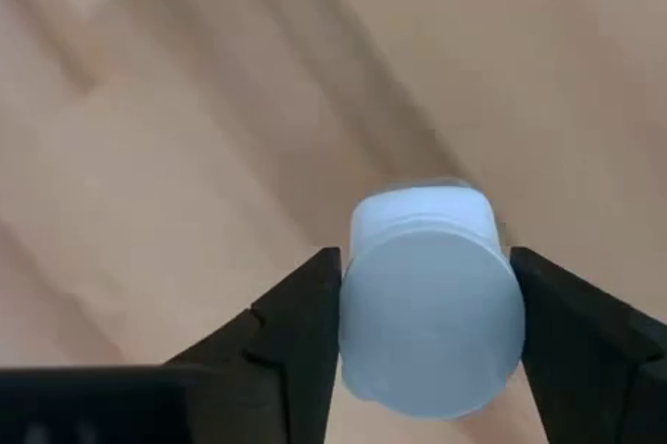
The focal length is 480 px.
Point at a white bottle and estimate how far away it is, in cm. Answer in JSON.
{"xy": [425, 302], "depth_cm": 9.4}
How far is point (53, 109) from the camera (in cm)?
21.9
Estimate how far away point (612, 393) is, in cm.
6.6
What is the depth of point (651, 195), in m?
0.183
